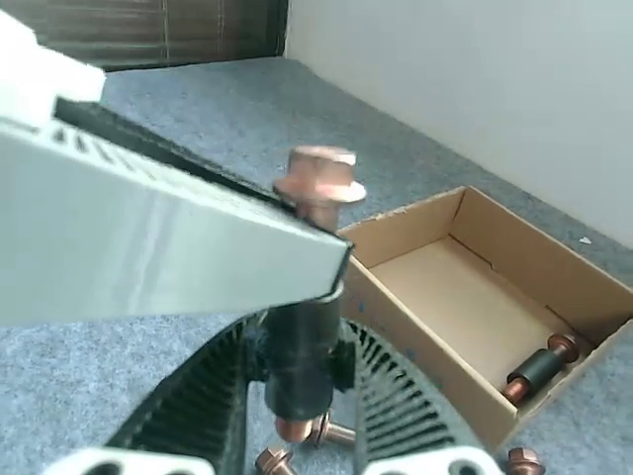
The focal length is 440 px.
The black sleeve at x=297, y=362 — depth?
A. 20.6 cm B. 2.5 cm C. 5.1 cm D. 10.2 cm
D.
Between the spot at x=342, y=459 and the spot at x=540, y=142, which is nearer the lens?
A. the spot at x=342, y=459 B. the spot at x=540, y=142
A.
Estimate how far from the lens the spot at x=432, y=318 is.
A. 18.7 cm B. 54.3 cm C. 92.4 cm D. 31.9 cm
D.
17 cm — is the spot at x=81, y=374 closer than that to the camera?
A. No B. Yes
A.
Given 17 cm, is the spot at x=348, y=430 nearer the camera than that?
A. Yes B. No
B.
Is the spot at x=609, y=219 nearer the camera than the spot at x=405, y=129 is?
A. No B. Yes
B.
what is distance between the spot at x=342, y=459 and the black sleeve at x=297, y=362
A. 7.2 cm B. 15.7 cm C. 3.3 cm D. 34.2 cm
B.
